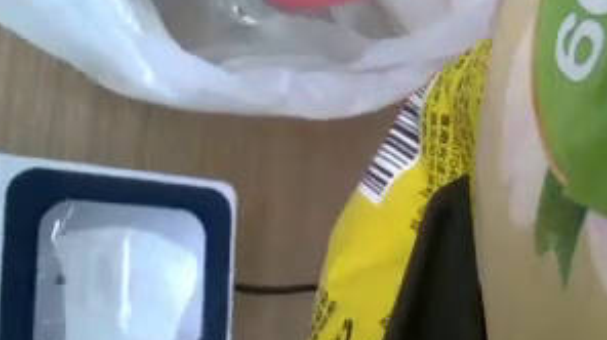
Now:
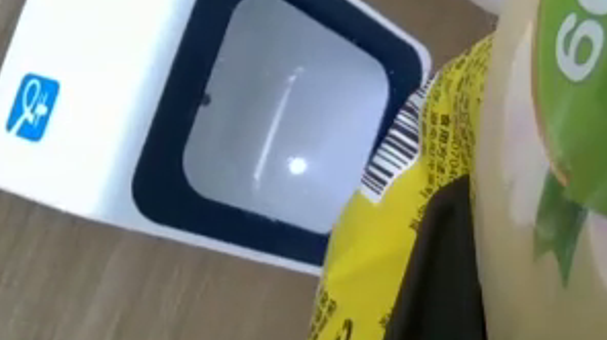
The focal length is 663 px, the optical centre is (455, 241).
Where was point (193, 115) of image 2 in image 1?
[32, 315]
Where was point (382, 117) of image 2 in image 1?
[205, 251]
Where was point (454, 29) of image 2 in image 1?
[284, 129]
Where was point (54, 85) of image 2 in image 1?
out of view
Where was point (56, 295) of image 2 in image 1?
out of view
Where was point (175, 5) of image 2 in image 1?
out of view
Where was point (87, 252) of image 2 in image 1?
out of view
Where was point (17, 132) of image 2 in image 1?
out of view
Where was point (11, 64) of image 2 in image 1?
out of view
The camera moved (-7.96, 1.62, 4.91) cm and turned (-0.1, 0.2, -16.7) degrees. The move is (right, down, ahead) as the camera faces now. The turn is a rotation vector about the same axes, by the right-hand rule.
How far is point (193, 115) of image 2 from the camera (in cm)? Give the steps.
Same point in image 1: (32, 315)
Lens distortion: small
Without the rotation = (32, 315) rotated by (0.1, -0.2, 16.7) degrees = (26, 189)
Shift in x = 26 - 193 = -167 px
Pixels from centre = 26 - 455 = -429 px
Depth = (focal length × move right - pixels from centre × move ahead) / shift = (663 × (-7.96) - (-429) × 4.91) / (-167) = (-5277.48 - (-2106.39)) / (-167) = -3171.09 / (-167) = 19.0 cm
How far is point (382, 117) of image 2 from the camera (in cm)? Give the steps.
Same point in image 1: (205, 251)
Lens distortion: small
Without the rotation = (205, 251) rotated by (0.1, -0.2, 16.7) degrees = (210, 177)
Shift in x = 210 - 382 = -172 px
Pixels from centre = 210 - 455 = -245 px
Depth = (focal length × move right - pixels from centre × move ahead) / shift = (663 × (-7.96) - (-245) × 4.91) / (-172) = (-5277.48 - (-1202.95)) / (-172) = -4074.53 / (-172) = 23.7 cm
